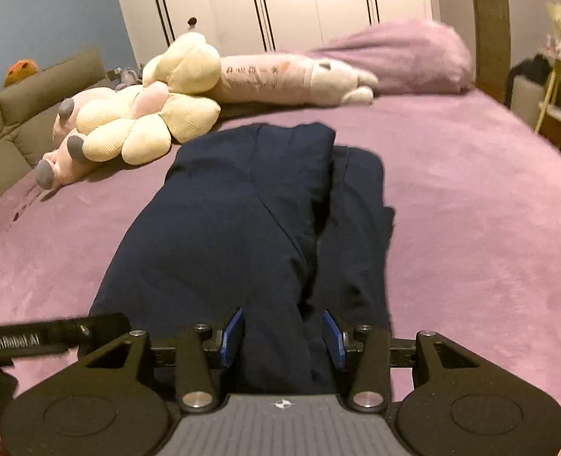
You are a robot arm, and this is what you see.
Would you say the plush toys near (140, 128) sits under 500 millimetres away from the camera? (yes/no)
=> No
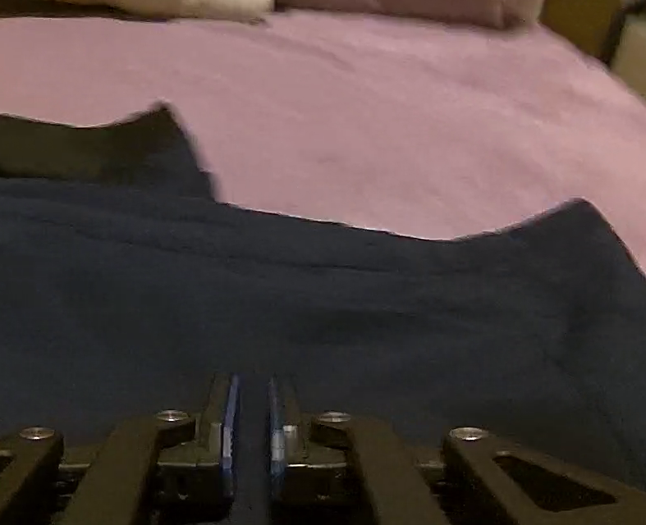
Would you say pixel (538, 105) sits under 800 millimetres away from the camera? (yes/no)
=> Yes
